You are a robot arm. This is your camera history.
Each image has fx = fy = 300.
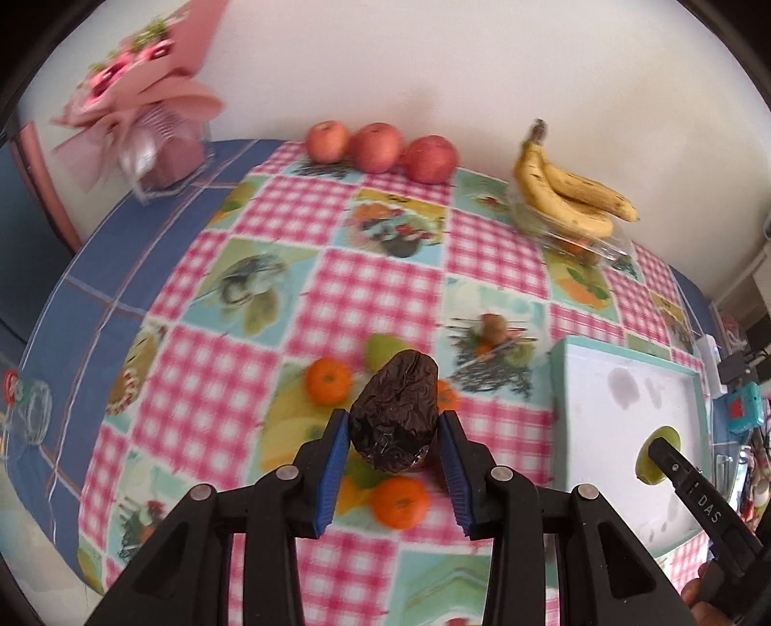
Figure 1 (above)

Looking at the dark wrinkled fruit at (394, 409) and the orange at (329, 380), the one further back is the orange.
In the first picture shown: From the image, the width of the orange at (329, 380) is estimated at 0.036m.
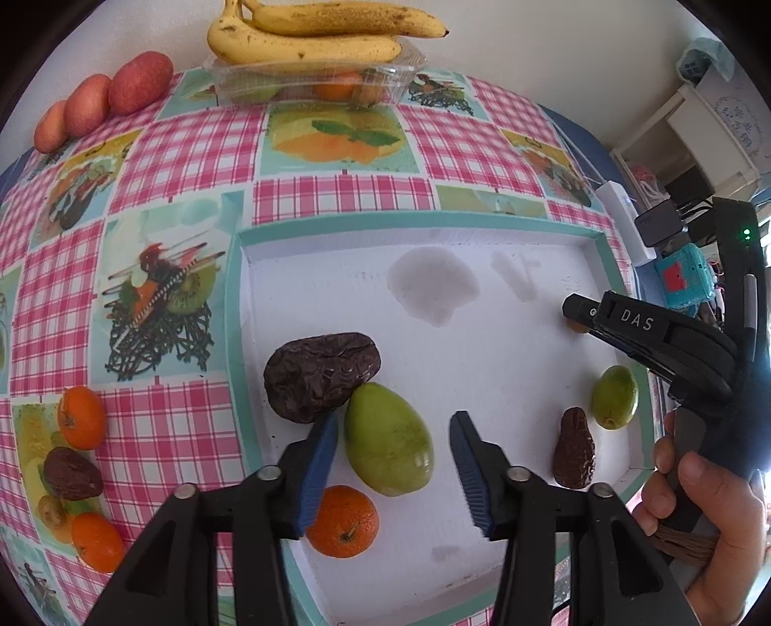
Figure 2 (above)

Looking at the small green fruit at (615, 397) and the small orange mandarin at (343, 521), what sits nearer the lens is the small orange mandarin.
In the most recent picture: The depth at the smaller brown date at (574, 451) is 0.148m.
